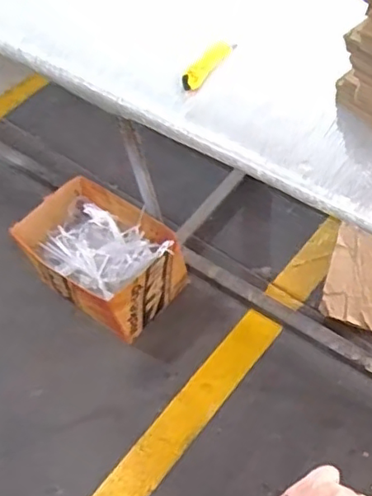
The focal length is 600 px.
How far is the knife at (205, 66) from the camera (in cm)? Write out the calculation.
Edge pixels: (226, 41), (184, 89)
Physical size parallel to the image plane ~ 11.8 cm
Apparent size = sqrt((226 - 184)**2 + (89 - 41)**2) = 64 px
Distance = focal length * physical size / apparent size = 600 * 11.8 / 64 = 110.6 cm
